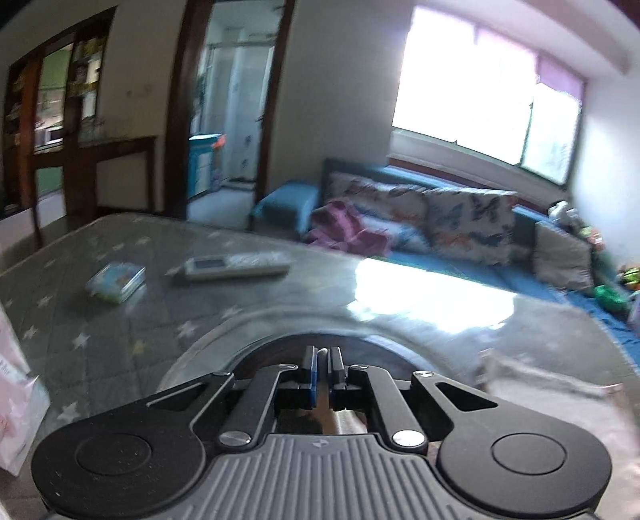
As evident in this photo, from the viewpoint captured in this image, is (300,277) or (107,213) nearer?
(300,277)

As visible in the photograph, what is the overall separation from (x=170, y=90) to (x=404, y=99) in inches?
79.28

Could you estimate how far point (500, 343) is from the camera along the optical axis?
0.39 metres

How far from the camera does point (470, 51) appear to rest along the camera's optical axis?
1910 mm

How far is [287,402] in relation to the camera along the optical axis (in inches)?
4.05

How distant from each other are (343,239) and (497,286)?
0.91m

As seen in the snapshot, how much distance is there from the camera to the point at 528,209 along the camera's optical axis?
213.2 cm

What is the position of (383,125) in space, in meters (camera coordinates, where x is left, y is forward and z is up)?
(-0.405, 1.770, 1.047)

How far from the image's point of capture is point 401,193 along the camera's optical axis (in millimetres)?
1731

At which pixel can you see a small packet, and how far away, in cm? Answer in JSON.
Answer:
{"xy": [116, 282], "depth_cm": 33.6}

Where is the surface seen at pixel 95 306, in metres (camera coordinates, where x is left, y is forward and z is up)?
(0.301, 0.309, -0.033)

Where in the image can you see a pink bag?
[16, 400]

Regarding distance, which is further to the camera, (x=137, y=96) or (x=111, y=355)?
(x=137, y=96)

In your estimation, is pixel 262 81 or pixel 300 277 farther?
pixel 262 81

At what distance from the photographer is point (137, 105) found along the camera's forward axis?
1.75m

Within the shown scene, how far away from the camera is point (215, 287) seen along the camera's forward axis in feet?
1.32

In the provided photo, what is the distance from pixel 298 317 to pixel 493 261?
5.829 feet

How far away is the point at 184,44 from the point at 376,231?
2.03m

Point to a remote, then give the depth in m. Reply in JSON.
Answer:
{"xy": [236, 266], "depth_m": 0.437}

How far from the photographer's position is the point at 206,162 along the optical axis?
306.5cm
